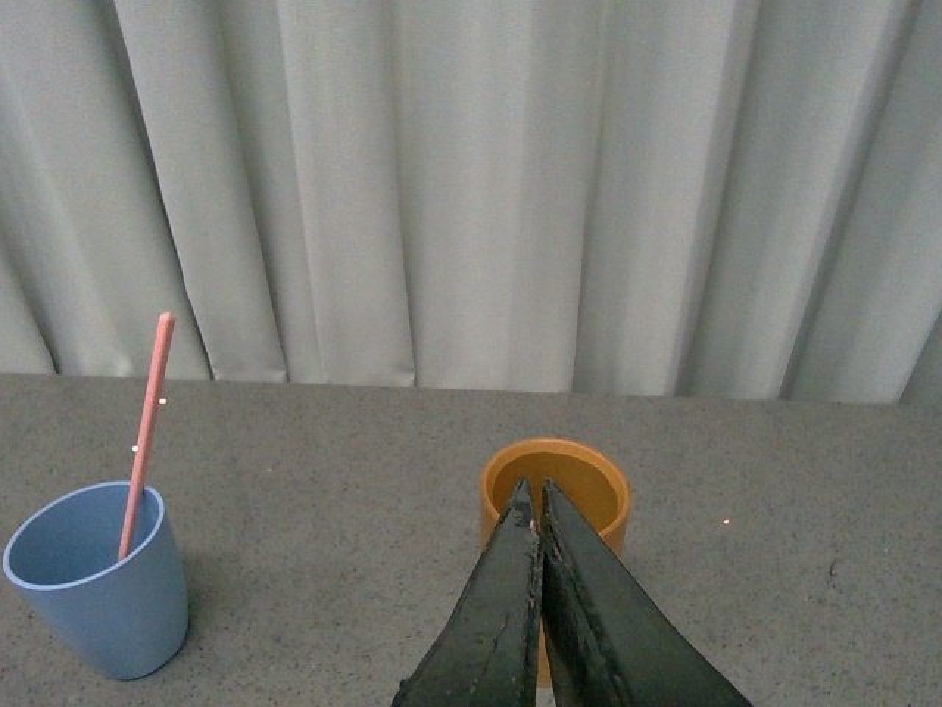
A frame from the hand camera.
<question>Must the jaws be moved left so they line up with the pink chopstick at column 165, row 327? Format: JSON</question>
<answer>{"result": true}</answer>
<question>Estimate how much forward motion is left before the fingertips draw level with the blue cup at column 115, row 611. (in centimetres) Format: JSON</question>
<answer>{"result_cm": 12.8}</answer>
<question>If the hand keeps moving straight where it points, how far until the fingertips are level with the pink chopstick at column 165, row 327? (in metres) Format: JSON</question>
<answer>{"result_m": 0.149}</answer>
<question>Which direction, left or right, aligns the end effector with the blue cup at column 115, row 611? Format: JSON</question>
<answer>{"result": "left"}</answer>
